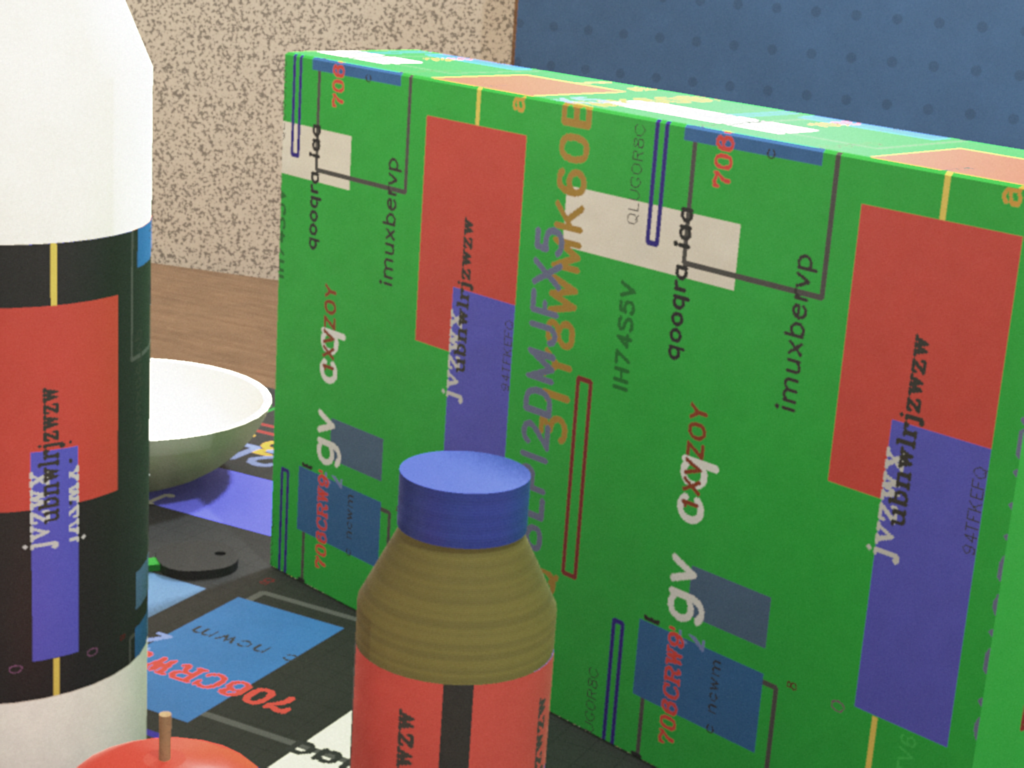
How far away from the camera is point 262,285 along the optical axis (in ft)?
13.215

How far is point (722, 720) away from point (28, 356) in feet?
0.668

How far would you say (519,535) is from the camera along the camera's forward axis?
0.390 metres

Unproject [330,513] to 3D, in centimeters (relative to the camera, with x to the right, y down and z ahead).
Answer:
(-6.0, 4.3, 57.2)

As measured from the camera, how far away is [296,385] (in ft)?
1.889

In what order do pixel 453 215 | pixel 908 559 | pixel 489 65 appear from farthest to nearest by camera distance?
1. pixel 489 65
2. pixel 453 215
3. pixel 908 559

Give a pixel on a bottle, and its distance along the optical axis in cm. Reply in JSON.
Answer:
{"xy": [455, 625], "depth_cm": 38.1}

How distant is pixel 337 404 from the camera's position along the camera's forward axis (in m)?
0.561

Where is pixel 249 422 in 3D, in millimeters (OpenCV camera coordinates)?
(-100, 15, 658)

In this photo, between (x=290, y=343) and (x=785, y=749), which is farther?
(x=290, y=343)

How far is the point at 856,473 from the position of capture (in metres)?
0.416

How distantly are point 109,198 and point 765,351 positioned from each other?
0.163m

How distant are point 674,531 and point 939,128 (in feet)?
3.465

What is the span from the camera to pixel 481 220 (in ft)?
1.637

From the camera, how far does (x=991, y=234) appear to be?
1.249 feet

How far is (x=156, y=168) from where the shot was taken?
411.8 cm

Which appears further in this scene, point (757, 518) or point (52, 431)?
point (757, 518)

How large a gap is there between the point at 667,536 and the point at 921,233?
115mm
